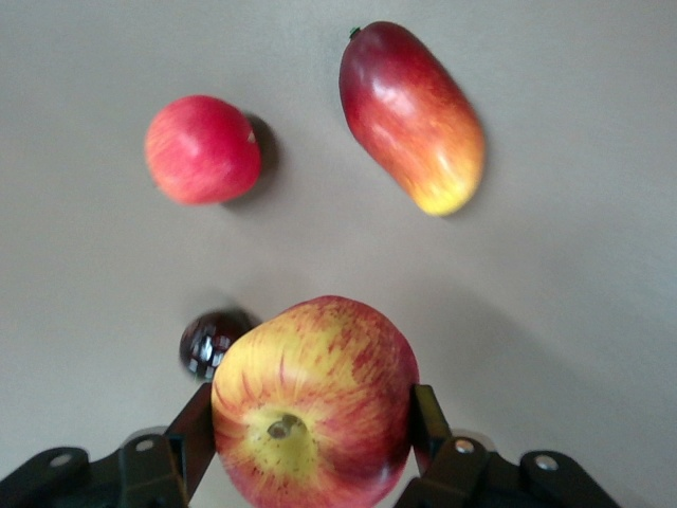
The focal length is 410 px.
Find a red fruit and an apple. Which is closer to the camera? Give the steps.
Red fruit: pixel (201, 149), depth ≈ 26.4 cm
Apple: pixel (313, 399), depth ≈ 11.9 cm
Comparison: 11.9 < 26.4
Answer: apple
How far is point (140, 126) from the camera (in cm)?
35.3
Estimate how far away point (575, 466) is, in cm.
10.0
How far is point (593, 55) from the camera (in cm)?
24.2
